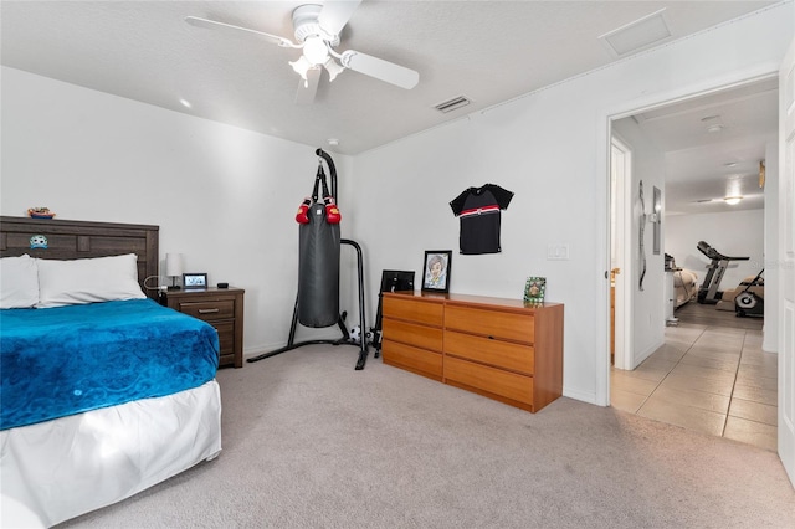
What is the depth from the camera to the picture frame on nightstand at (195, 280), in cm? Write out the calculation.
Opposite edges: (182, 281), (208, 281)
Physical span parallel to the image plane ~ 24.5 cm
Span in the image = 208 - 182 = 26 px
Focal length ~ 370 px
Distance = focal length * physical span / span in the image = 370 * 24.5 / 26 = 348.7 cm
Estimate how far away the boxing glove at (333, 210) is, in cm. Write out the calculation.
Opposite edges: (329, 197), (335, 224)
Physical span parallel to the image plane ~ 26.2 cm
Span in the image = sqrt((335 - 329)**2 + (224 - 197)**2) = 28 px
Distance = focal length * physical span / span in the image = 370 * 26.2 / 28 = 346.2 cm
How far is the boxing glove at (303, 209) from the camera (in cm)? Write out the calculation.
Opposite edges: (306, 197), (301, 224)
Physical span parallel to the image plane ~ 25.8 cm
Span in the image = sqrt((306 - 301)**2 + (224 - 197)**2) = 27 px
Distance = focal length * physical span / span in the image = 370 * 25.8 / 27 = 353.6 cm
